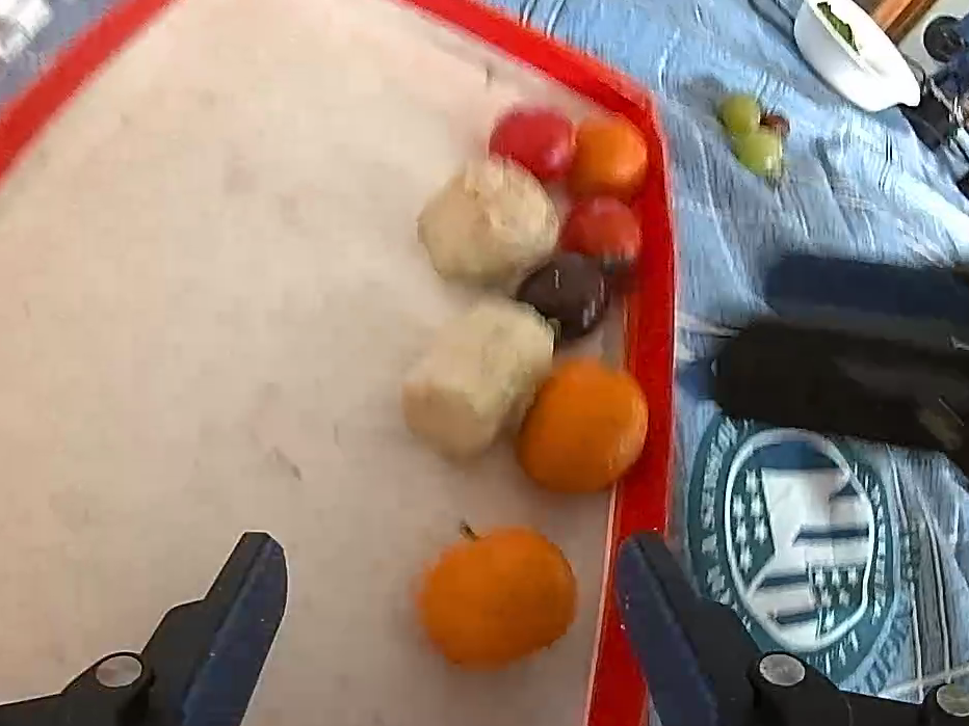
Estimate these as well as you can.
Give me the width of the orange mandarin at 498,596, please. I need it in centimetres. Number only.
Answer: 3.6
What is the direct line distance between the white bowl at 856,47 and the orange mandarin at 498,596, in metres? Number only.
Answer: 0.576
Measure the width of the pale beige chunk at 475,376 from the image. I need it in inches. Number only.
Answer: 1.2
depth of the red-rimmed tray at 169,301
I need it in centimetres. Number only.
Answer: 16.1
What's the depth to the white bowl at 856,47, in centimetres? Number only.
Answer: 43.1
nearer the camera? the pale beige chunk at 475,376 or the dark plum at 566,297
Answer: pale beige chunk
